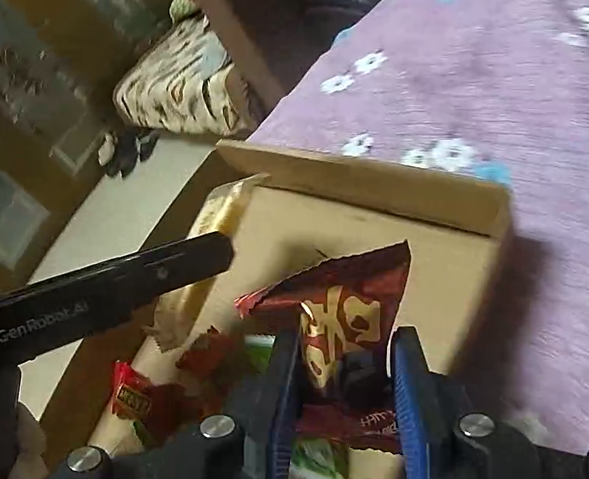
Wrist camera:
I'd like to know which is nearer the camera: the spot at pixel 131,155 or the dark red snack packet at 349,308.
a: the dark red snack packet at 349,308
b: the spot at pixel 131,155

a

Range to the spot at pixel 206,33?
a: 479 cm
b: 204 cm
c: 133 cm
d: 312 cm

b

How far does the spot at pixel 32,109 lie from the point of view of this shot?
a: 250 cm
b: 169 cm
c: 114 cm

a

